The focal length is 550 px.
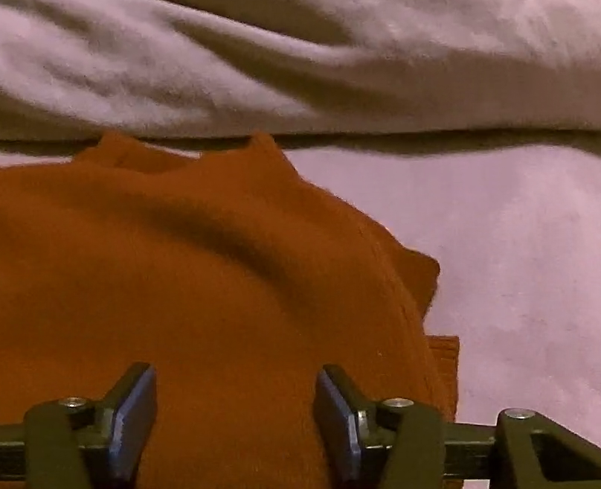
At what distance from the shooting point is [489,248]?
278 millimetres

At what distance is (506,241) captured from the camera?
284 millimetres

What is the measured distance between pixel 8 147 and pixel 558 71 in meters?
0.391

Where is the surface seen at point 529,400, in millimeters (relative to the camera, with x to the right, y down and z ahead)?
(91, 60, 198)

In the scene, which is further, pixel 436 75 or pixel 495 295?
pixel 436 75

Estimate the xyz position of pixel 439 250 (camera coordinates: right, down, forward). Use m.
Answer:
(0.071, 0.003, 0.277)

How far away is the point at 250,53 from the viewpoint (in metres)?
0.343

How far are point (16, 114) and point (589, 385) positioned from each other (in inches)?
14.76

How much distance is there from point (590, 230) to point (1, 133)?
0.394 metres

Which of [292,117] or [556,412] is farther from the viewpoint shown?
[292,117]

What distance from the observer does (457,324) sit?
23.3 cm

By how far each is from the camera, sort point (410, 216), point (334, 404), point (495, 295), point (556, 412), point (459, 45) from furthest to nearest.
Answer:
point (459, 45)
point (410, 216)
point (495, 295)
point (556, 412)
point (334, 404)

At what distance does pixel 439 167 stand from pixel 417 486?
294mm

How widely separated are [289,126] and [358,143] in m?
0.047

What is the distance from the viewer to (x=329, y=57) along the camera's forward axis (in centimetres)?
33.7

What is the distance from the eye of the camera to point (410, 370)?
0.510 feet

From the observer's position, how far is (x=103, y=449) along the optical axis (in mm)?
82

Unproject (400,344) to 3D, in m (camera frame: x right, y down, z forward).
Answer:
(0.030, 0.029, 0.162)

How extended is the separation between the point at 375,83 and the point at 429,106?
0.041 m

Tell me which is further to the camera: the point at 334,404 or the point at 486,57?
the point at 486,57

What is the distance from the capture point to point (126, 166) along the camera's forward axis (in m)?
0.310

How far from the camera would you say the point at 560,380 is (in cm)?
20.6

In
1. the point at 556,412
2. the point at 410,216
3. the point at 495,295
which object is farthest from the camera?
the point at 410,216
